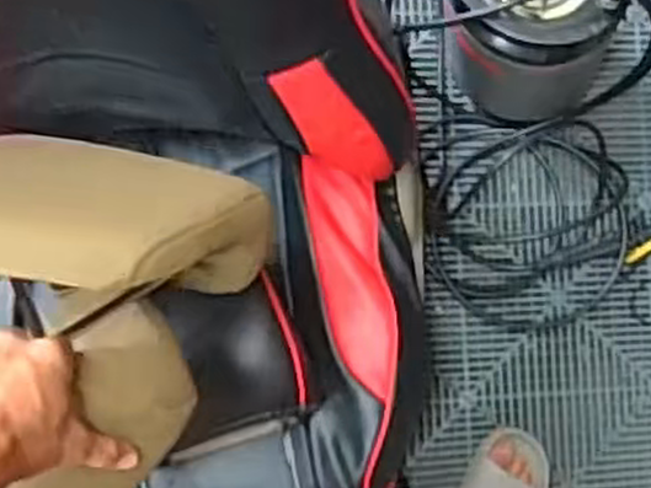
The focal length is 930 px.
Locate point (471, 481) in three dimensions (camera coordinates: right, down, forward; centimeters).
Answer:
(20.6, 33.7, 129.7)

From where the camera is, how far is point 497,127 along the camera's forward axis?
1.342m

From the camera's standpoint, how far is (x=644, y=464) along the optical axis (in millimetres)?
1296

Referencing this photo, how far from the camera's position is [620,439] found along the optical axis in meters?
1.309

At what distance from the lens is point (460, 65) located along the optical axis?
1.354 metres

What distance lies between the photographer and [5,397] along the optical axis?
62.0cm

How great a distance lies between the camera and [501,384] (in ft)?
4.416

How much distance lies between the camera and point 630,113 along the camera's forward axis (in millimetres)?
1332

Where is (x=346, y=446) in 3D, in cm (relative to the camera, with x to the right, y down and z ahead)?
(3.0, 23.4, 109.3)

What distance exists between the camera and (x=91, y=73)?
86.1cm

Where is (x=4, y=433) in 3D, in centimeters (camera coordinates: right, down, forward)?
(-16.9, 11.0, 59.6)

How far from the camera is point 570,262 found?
133.5 cm
